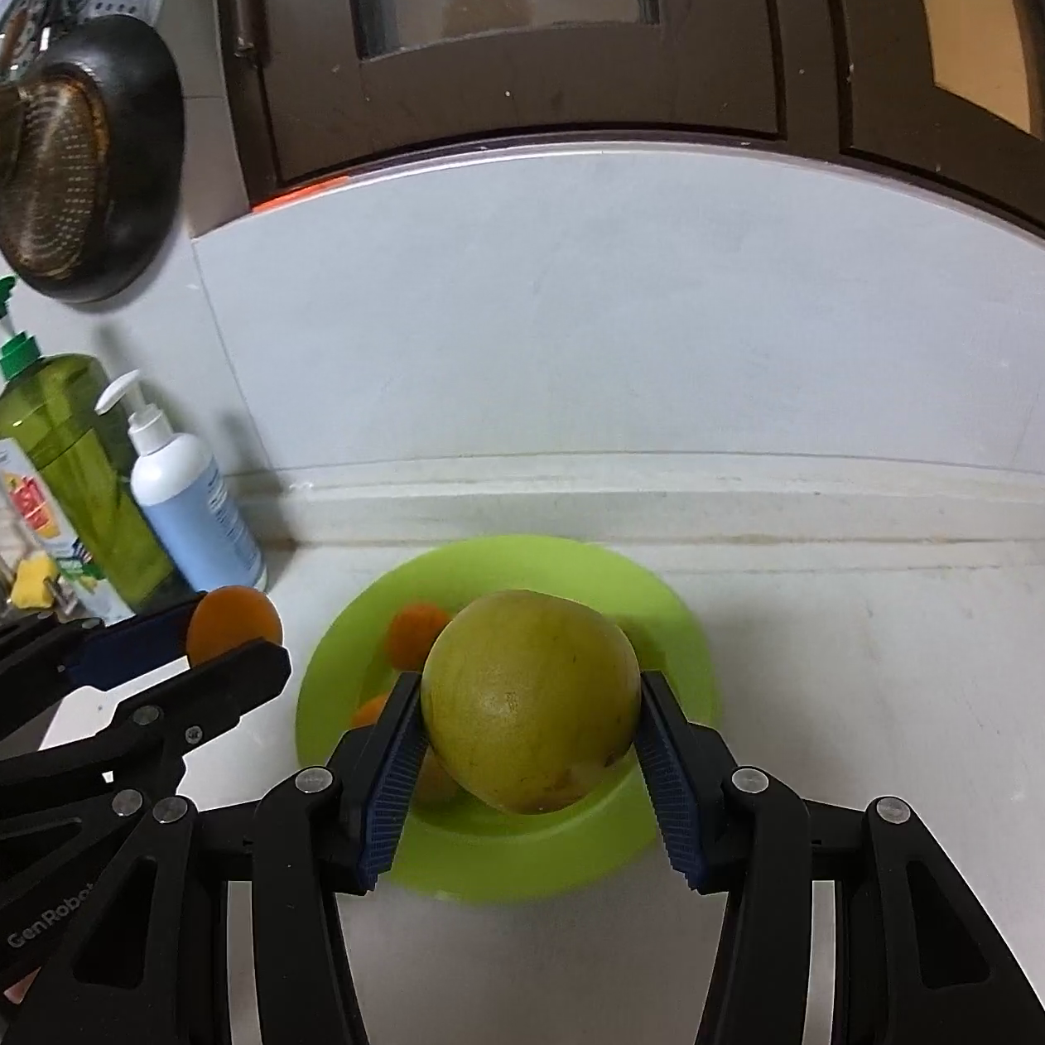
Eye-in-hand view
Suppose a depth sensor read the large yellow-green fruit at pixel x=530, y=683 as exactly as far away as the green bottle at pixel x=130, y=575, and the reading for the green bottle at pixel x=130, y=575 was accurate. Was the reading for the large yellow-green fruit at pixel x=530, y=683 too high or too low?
too high
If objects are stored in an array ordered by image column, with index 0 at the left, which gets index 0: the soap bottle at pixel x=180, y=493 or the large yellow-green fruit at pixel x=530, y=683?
the soap bottle
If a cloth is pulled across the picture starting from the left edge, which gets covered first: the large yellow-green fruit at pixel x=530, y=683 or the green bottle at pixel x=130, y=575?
the green bottle
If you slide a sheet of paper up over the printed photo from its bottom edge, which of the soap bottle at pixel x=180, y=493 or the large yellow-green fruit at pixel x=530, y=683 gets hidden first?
the large yellow-green fruit
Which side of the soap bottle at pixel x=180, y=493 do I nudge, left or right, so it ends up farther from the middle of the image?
right
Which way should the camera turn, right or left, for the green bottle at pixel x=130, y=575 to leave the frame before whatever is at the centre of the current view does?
right
